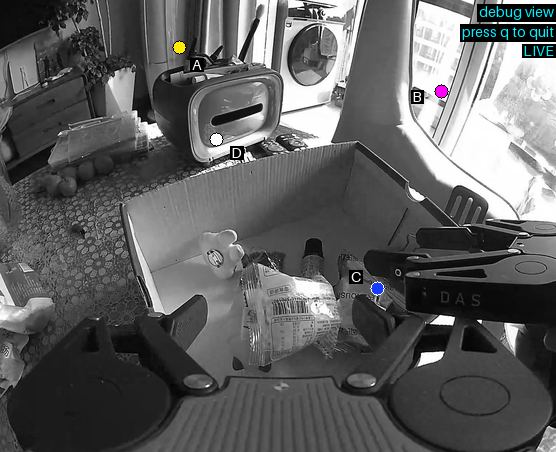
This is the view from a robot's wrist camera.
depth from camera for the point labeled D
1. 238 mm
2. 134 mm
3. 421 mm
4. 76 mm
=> 3.
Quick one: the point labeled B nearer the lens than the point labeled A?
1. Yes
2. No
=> 2.
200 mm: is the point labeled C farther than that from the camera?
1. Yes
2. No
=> 1.
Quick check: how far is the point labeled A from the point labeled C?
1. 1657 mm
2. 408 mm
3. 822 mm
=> 1.
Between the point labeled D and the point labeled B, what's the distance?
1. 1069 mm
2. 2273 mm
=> 2.
